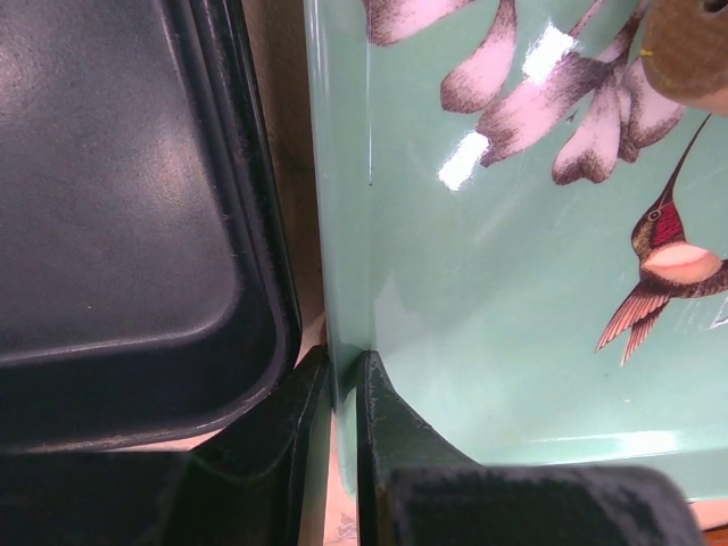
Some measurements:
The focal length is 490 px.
Q: If you covered the half of the photo that does show the part of the black plastic tray at (91,330), which half would stay visible, right or left?
A: right
Q: Cropping away the half of the image with the part of the black plastic tray at (91,330), which half would be kept, right or left?
A: right
Q: To drag the mint-green flower-printed tray at (486,262) away from the centre of the photo, which way should it be pulled, left or right?
A: right
Q: Turning the image 90 degrees clockwise, in which half would the mint-green flower-printed tray at (486,262) land, top or bottom?
A: bottom
